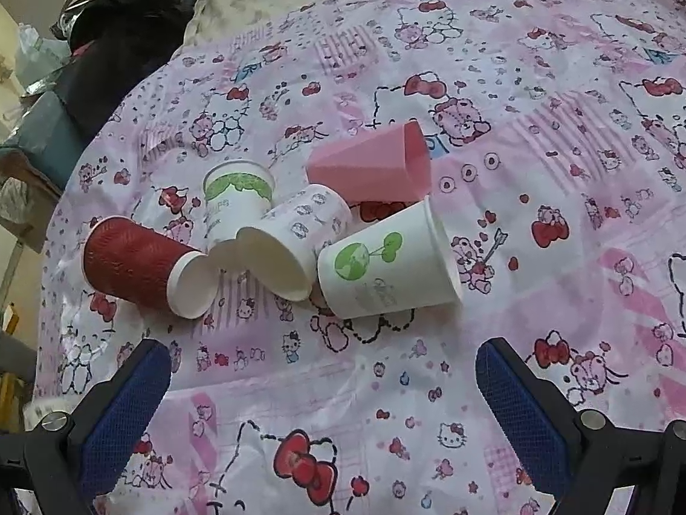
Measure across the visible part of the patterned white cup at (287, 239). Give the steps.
Actual span ~ 8.8 cm
Edges: (262, 283), (319, 184)
Apparent span = sqrt((319 - 262)**2 + (283 - 184)**2) = 114 px
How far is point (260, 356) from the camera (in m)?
0.28
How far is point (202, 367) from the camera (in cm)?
28.9
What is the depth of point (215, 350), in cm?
29.4
